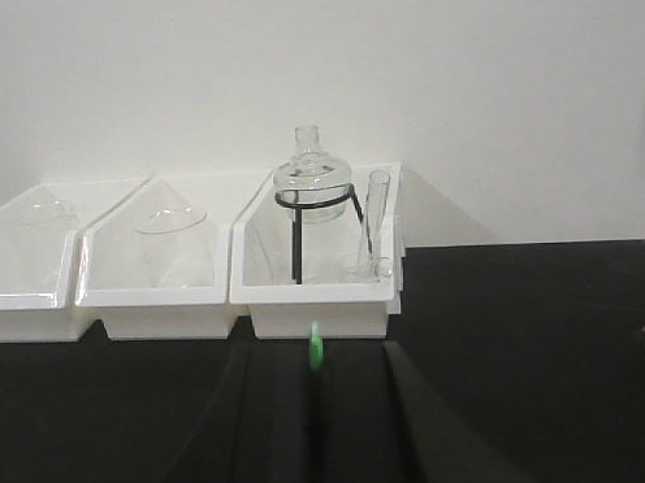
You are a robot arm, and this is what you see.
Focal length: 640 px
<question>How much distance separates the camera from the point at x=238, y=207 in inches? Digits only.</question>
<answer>30.9</answer>
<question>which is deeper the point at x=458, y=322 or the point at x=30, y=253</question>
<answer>point at x=30, y=253</answer>
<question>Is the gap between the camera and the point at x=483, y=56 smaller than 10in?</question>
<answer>no</answer>
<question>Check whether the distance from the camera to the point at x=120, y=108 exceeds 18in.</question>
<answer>yes</answer>
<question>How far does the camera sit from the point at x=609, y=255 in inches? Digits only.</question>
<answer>28.5</answer>
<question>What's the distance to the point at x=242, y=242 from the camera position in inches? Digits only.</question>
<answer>24.2</answer>
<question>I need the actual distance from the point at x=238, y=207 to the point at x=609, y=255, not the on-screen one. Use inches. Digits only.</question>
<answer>16.8</answer>
